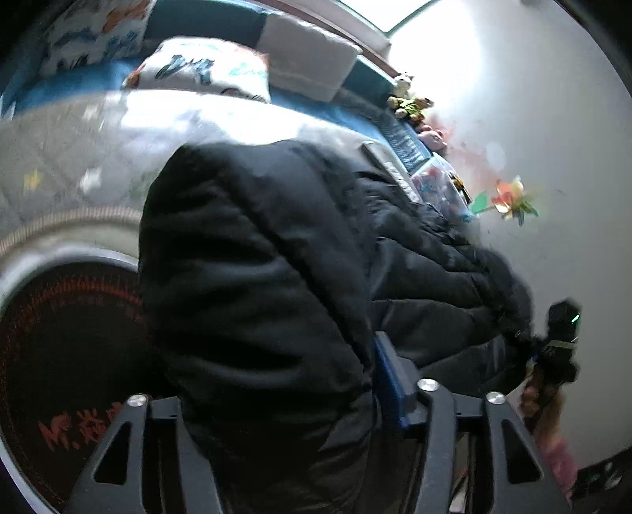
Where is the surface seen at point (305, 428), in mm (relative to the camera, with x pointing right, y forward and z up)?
(-4, 63, -48)

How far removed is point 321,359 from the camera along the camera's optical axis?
0.227ft

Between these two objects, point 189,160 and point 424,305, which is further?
point 424,305

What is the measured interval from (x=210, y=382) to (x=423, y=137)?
6.732ft

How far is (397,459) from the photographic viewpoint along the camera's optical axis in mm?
67

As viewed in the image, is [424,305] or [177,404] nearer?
[177,404]

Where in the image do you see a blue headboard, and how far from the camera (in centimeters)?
(367, 75), 141.4 centimeters

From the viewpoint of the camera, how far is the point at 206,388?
0.06 metres

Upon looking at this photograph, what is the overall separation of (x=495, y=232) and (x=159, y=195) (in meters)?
1.88

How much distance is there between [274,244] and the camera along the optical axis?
7.4cm

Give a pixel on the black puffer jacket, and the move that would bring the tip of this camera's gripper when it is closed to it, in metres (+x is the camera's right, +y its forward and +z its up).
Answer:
[257,257], offset (-0.018, -0.060, 0.039)

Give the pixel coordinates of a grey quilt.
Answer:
(59, 157)

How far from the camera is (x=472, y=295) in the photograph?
0.769ft

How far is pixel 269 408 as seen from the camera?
0.06m

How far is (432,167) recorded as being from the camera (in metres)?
1.46

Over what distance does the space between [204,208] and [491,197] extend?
66.88 inches

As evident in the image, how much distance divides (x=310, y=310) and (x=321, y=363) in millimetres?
17

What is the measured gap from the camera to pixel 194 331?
0.06 meters

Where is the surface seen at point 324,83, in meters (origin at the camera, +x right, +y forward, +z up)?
(0.045, 1.288, 1.271)

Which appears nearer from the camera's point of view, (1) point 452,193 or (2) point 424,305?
(2) point 424,305

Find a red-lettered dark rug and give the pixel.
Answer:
(66, 336)
